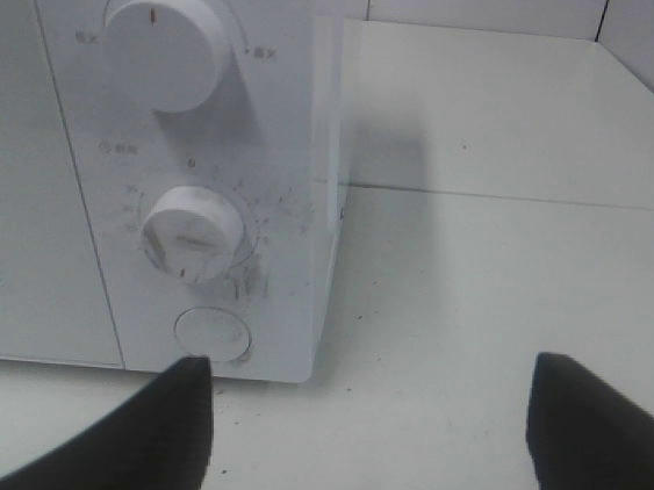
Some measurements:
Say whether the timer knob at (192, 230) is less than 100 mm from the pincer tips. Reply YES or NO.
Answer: NO.
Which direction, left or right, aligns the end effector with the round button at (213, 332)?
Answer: Left, as far as I can tell.
